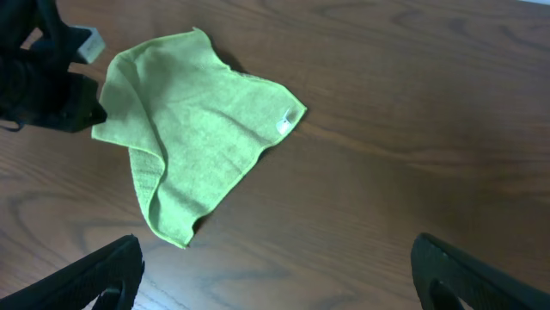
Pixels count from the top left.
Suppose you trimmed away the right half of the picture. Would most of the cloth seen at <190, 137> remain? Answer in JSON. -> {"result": "yes"}
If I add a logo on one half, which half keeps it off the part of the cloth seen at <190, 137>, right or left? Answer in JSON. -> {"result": "right"}
